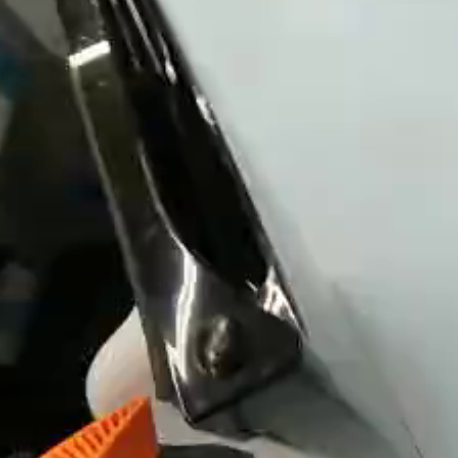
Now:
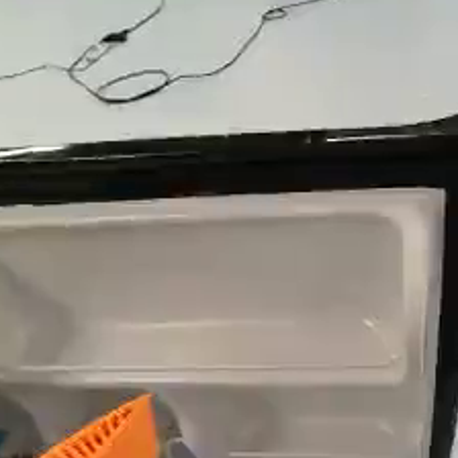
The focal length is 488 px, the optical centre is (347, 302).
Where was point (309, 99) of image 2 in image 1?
out of view
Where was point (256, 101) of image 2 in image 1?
out of view
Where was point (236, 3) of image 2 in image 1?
out of view
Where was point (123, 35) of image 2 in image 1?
out of view
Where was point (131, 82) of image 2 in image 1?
out of view
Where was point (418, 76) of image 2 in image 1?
out of view
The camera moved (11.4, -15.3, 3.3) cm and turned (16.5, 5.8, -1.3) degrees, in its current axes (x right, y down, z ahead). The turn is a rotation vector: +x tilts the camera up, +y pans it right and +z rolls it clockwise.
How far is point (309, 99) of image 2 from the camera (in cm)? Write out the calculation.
Match in image 1: out of view, so can't triangulate
Depth by eye ≈ 189.3 cm
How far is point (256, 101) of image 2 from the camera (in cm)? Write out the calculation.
Match in image 1: out of view, so can't triangulate
Depth by eye ≈ 192.3 cm
